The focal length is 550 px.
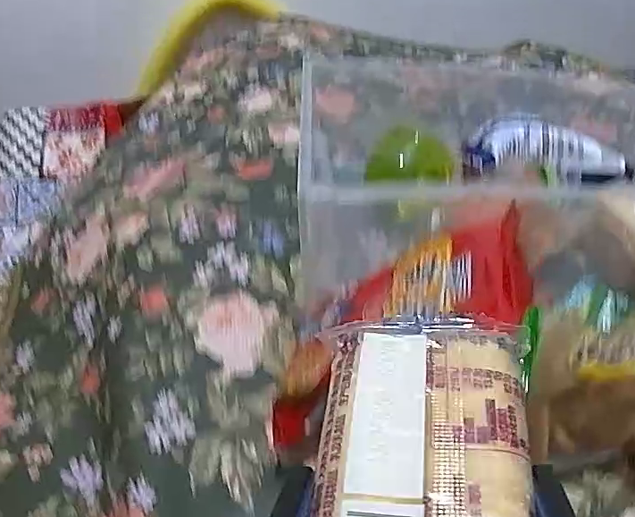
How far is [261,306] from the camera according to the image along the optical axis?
274mm

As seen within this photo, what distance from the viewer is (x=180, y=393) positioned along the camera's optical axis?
0.23 metres

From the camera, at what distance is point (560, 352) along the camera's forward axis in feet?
0.59

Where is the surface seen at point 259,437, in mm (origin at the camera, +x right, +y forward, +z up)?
(-25, 216, -72)

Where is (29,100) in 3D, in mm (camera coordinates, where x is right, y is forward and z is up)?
(-850, 1395, 475)

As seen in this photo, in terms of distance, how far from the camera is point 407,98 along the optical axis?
0.35 meters

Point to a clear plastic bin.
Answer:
[478,156]

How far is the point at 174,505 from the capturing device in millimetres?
190

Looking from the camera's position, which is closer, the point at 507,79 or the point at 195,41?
the point at 507,79

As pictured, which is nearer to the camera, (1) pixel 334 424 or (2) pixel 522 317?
(1) pixel 334 424

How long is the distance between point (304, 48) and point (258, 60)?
0.09 meters

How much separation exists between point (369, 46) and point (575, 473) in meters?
0.62

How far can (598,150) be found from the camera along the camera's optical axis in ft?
0.96

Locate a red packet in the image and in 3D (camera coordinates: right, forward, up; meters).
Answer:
(424, 282), at (0.039, 0.199, -0.009)

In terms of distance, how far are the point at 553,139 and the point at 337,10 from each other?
125.9 centimetres

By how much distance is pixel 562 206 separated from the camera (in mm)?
225

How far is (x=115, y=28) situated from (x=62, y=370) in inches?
51.30

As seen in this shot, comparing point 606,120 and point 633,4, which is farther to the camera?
point 633,4

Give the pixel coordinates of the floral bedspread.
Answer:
[94,335]

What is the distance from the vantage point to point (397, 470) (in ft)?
0.32
